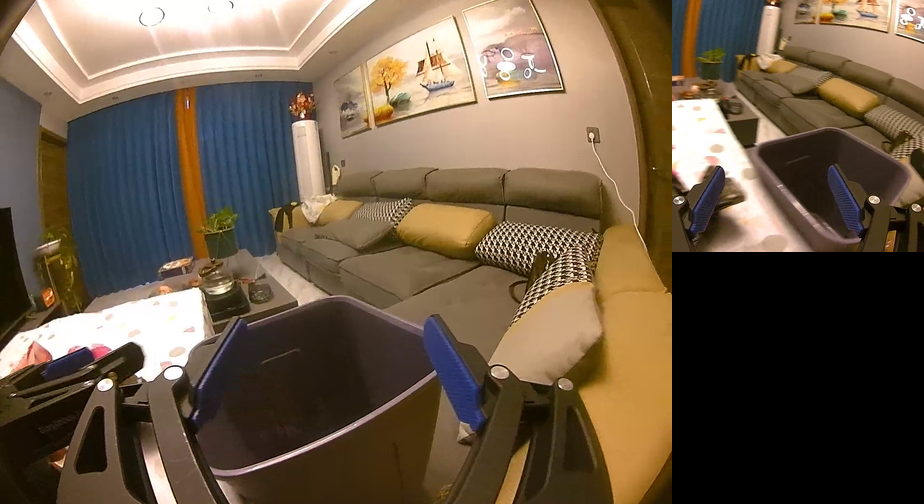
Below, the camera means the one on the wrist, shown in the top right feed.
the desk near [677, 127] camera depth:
320mm
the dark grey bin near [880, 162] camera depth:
298mm
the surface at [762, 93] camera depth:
1802mm
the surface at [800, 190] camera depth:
374mm
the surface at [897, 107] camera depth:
1394mm
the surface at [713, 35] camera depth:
2380mm
